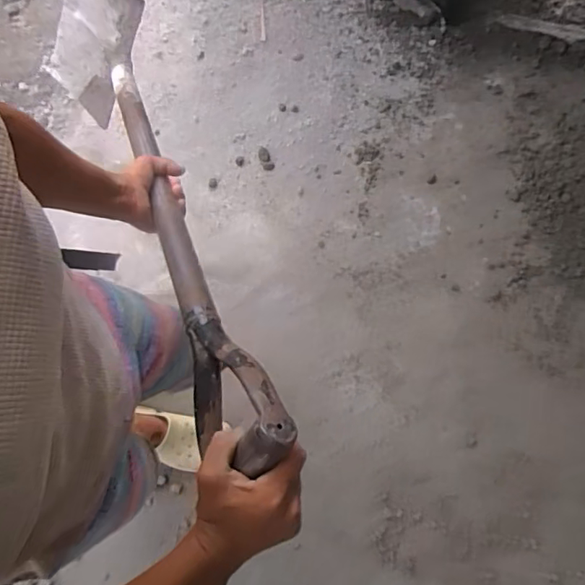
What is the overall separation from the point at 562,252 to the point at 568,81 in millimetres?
518

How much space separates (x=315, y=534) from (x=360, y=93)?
1120mm

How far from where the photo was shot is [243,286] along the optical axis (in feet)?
4.269

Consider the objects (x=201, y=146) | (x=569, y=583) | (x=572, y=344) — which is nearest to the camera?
(x=569, y=583)

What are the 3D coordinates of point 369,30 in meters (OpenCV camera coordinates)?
(0.222, -0.758, 1.546)

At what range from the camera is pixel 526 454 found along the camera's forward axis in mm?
1217

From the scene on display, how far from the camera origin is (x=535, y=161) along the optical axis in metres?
1.421

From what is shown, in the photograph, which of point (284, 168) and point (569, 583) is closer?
point (569, 583)

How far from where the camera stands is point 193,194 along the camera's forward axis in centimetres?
137.1

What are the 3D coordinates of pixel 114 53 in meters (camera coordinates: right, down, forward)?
(-0.298, -0.399, 0.890)

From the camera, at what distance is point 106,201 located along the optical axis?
0.575 m

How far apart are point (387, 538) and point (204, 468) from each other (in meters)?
0.891

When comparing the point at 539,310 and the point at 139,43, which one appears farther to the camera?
the point at 139,43

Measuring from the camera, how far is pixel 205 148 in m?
1.420

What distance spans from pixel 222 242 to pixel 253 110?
39.2 cm

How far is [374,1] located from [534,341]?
104.2 cm

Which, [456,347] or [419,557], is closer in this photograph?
[419,557]

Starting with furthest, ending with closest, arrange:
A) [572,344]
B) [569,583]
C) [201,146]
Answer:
[201,146] > [572,344] > [569,583]

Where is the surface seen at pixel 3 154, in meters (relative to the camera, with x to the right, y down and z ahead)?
(-0.120, -0.057, 0.222)

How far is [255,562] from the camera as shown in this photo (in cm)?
117.9

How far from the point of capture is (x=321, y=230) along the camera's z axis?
4.472 ft

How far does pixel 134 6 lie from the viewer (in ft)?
2.809

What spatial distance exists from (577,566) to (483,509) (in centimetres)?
21.2
